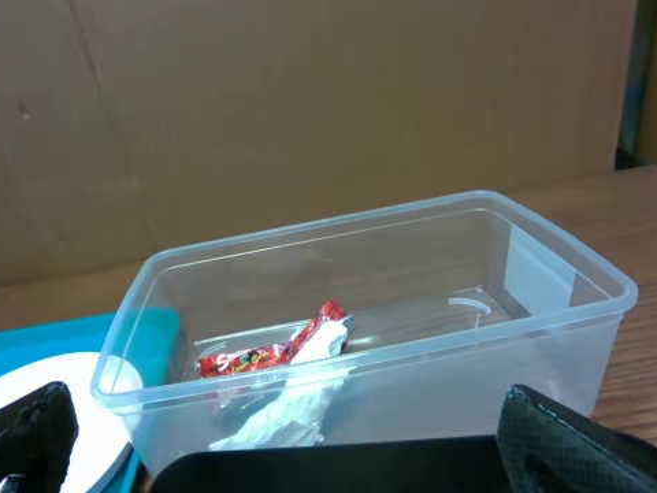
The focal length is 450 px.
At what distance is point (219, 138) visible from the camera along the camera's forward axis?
0.558 m

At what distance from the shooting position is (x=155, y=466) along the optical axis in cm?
26.5

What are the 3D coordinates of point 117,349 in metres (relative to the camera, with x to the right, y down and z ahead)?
(-0.135, 0.066, 0.272)

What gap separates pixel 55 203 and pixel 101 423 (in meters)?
0.359

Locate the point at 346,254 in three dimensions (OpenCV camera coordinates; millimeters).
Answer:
(16, 7, 410)

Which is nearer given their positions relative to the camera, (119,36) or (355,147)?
(119,36)

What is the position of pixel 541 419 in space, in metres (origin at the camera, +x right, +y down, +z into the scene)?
(0.038, 0.031, 0.085)

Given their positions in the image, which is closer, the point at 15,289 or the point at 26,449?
the point at 26,449

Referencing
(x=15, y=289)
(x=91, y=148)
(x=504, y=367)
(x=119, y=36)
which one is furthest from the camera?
(x=15, y=289)

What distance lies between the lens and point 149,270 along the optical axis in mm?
361

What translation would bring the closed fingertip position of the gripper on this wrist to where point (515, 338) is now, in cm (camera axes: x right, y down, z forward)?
(10.7, 1.4, 14.8)

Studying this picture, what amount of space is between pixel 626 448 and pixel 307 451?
0.684 ft

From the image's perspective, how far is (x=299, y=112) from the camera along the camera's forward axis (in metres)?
0.560

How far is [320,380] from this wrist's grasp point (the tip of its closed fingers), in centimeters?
14.9

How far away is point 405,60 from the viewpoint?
21.74 inches

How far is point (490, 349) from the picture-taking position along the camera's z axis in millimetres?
249

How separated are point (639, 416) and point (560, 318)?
112 mm

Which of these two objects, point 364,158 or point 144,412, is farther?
point 364,158

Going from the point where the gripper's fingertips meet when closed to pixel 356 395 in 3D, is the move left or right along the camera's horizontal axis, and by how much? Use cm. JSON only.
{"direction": "right", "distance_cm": 2.5}

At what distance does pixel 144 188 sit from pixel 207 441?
409 millimetres

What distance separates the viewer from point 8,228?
0.564 m

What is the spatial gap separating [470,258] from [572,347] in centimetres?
17.0

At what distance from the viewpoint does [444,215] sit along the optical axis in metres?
0.407

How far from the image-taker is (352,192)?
0.618 m

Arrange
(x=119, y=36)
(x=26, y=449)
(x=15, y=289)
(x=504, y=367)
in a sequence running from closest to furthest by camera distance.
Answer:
1. (x=26, y=449)
2. (x=504, y=367)
3. (x=119, y=36)
4. (x=15, y=289)

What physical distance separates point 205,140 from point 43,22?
22.1cm

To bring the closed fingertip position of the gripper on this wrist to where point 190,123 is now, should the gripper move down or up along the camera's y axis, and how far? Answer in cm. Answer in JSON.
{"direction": "up", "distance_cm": 18.9}
